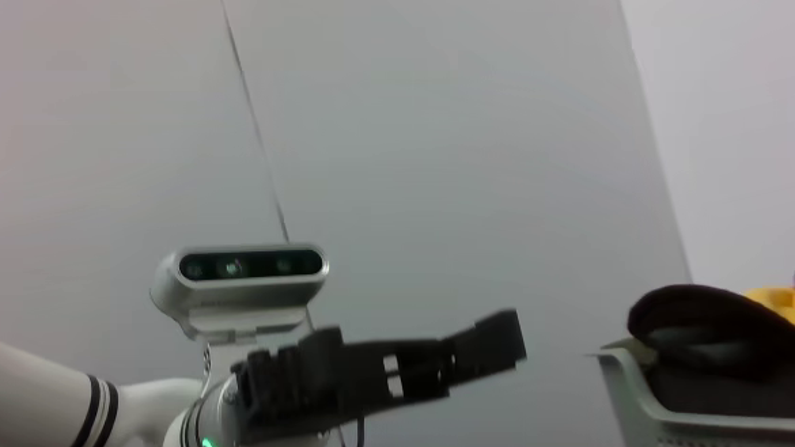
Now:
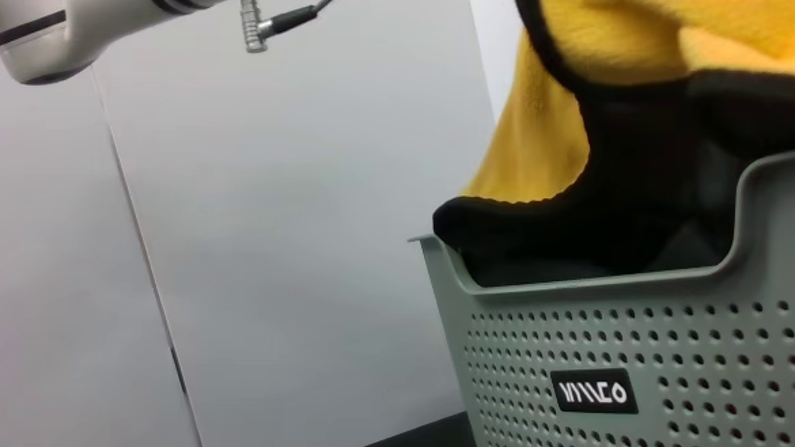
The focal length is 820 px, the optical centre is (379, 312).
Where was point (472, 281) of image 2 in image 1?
[658, 405]
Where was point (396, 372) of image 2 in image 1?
out of view
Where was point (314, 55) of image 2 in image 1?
[481, 151]
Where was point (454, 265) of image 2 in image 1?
[638, 387]
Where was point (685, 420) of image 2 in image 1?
out of view
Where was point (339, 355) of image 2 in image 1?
out of view
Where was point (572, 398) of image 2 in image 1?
out of view
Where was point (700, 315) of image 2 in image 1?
out of view
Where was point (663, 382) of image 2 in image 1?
out of view
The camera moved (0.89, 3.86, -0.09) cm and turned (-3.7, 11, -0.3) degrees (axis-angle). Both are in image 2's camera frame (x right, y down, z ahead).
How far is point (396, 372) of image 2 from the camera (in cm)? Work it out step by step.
Match in image 1: out of view, so can't triangulate
Estimated depth ≈ 81.8 cm
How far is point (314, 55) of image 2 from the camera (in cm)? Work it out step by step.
Match in image 1: (481, 151)
Lens distortion: small
Without the rotation = (481, 151) rotated by (3.7, -11, 0.3) degrees = (324, 96)
Parallax in y = 96 - 55 = 41 px
Pixels from centre = 96 - 312 = -216 px
Depth = (focal length · move down - pixels from centre · move ahead) / parallax = (820 · 3.86 - (-216) · (-0.09)) / 41 = (3165.2 - 19.44) / 41 = 3145.76 / 41 = 76.7 cm
